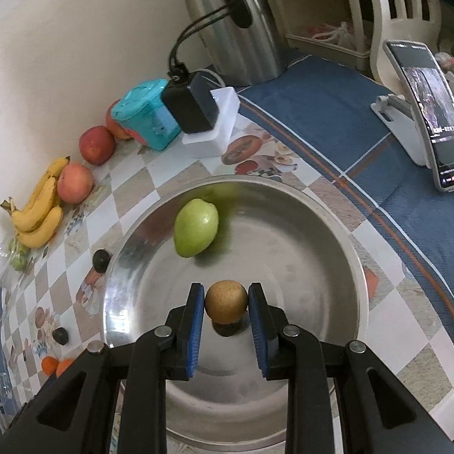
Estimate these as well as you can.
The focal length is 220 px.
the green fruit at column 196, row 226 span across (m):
0.039
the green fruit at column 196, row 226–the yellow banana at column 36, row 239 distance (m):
0.383
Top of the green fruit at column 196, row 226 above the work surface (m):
0.034
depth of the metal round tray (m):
0.192
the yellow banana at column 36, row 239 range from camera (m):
0.331
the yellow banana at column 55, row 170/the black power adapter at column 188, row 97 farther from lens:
yellow banana
